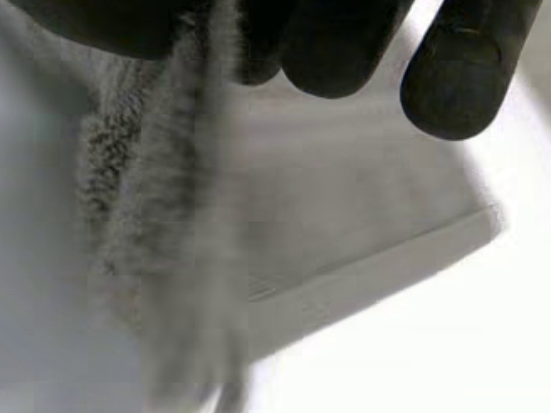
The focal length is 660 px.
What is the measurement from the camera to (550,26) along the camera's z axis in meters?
0.62

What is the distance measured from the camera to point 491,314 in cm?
39.1

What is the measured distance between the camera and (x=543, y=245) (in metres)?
0.50

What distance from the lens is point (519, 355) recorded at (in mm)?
399

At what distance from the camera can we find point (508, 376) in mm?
378

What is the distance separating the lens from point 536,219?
1.700ft

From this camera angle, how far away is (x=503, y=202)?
0.49 metres

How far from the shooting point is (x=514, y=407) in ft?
1.22
